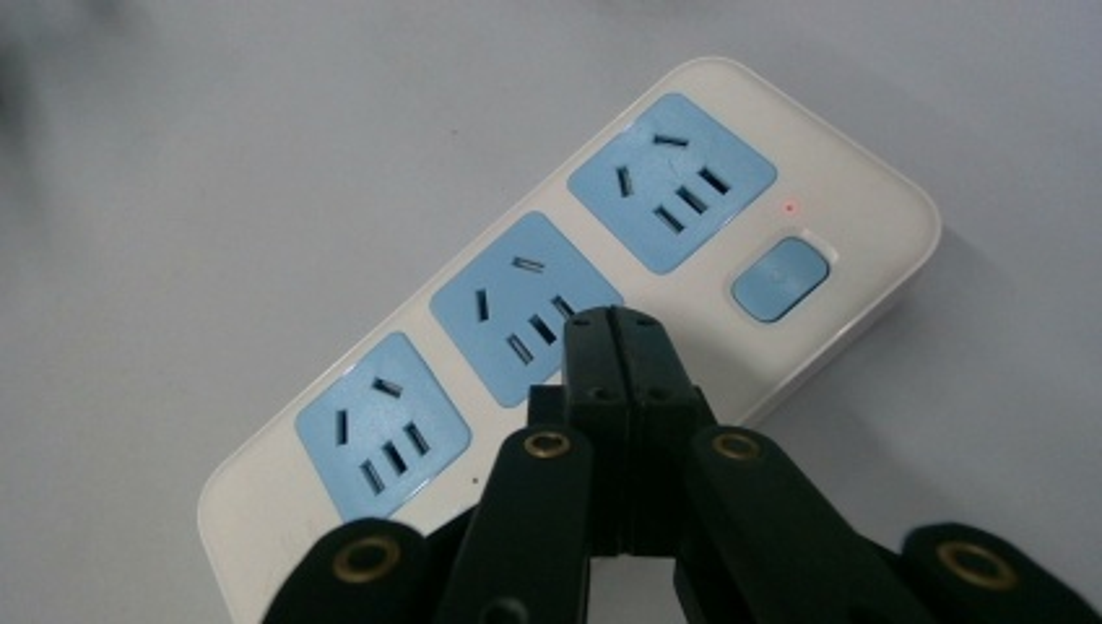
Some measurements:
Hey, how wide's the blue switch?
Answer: roughly 1.1 cm
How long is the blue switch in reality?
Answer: My estimate is 1.8 cm.
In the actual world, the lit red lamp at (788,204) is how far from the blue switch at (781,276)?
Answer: Just about 1.6 cm.
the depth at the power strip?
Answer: 12.3 cm or so.
